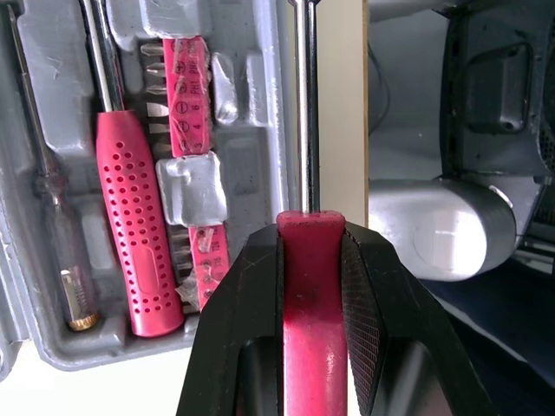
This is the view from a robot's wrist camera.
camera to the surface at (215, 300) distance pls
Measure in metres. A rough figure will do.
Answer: Roughly 0.07 metres from the viewpoint.
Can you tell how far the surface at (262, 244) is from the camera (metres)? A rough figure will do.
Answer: Around 0.08 metres.
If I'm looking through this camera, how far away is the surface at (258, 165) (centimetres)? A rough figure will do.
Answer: That's 16 centimetres.
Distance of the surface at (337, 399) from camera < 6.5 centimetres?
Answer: no
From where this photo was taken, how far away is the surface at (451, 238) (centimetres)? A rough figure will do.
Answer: Maybe 29 centimetres.
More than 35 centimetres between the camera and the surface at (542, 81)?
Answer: no
